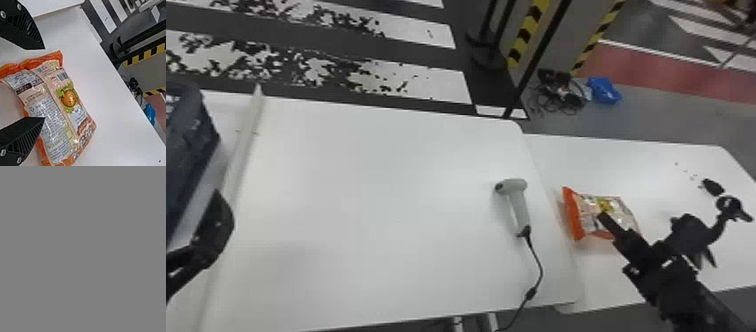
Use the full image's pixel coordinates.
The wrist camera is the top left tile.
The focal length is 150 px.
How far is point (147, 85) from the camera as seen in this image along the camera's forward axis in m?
2.274

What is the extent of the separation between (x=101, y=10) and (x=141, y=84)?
4.417 feet

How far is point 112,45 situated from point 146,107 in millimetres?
1097

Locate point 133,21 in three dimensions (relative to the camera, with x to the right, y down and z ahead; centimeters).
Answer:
(117.0, -142.9, 339.6)

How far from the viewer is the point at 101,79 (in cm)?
50.8

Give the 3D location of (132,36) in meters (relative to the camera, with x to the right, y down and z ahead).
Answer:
(1.031, -0.973, 3.040)

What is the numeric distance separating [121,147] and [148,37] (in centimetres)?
181.8

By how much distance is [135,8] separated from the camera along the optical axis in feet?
12.901

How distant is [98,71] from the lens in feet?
1.676

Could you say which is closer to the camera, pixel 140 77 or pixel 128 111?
pixel 128 111

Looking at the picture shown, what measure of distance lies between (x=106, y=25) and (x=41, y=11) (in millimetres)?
2155

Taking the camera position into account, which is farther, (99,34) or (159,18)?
(159,18)

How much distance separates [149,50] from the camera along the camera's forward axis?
1997 millimetres

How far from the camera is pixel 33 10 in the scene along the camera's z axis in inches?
13.13

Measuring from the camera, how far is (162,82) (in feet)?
7.001

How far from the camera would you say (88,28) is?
540 mm

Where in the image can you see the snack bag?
(57, 107)

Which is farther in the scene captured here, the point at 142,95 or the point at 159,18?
the point at 159,18
